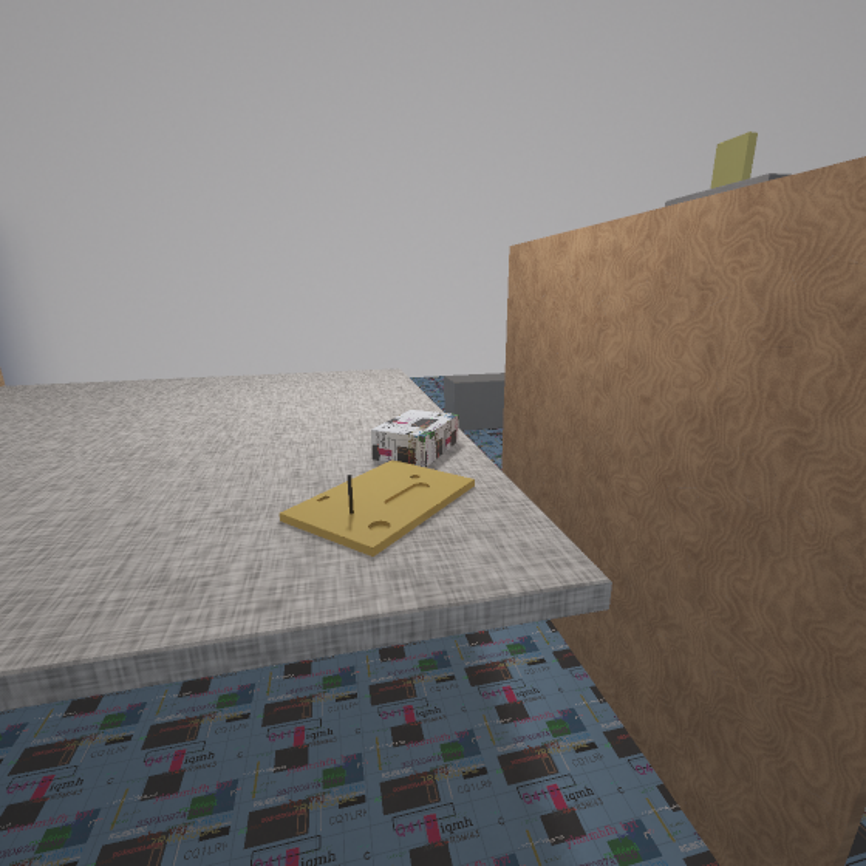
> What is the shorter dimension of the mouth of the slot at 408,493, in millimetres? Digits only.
22
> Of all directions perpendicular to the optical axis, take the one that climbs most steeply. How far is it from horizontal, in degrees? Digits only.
73
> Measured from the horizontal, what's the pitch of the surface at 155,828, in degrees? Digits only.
0
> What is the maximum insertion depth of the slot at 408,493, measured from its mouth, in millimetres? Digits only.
4
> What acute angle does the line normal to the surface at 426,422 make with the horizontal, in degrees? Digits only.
89
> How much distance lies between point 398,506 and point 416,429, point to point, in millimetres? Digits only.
173
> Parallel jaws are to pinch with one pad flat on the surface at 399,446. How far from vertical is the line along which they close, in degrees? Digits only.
90
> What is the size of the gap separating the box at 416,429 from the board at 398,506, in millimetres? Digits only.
11
